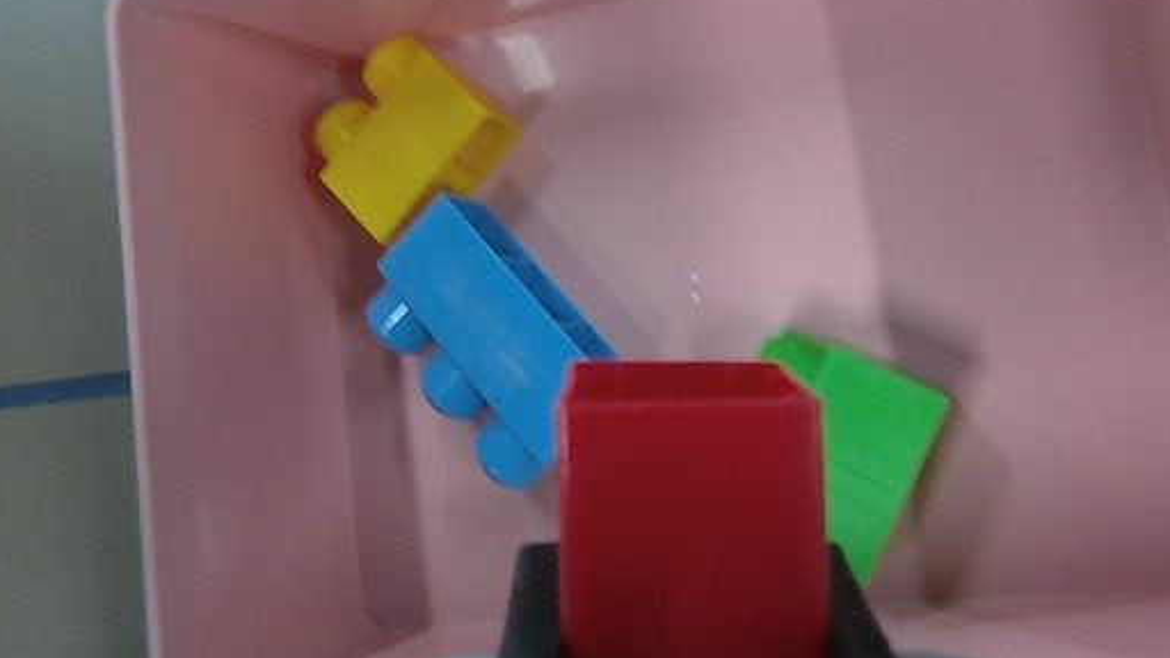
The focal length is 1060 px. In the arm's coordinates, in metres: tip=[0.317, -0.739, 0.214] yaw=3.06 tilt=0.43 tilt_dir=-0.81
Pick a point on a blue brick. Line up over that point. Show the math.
Blue brick: at (467, 291)
Going straight down, the gripper lands at: (679, 606)
Offset right in the image ≈ -0.120 m
Offset up in the image ≈ 0.070 m
Image right, in the arm's axes = (cos(yaw), sin(yaw)) = (cos(3.06), sin(3.06)) = (-0.997, 0.082)
Image up, in the arm's axes = (-sin(yaw), cos(yaw)) = (-0.082, -0.997)
Move = offset right × image right + offset up × image up = -0.120 × (-0.997, 0.082) + 0.070 × (-0.082, -0.997) = (0.114, -0.080) m
Target = tip + move = (0.317, -0.739) + (0.114, -0.080) = (0.431, -0.819) m
Length of the move = √(0.114² + (-0.080)²) = 0.139 m
Lined up before moving (within 0.02 m)? 0.139 ≥ 0.02, so no
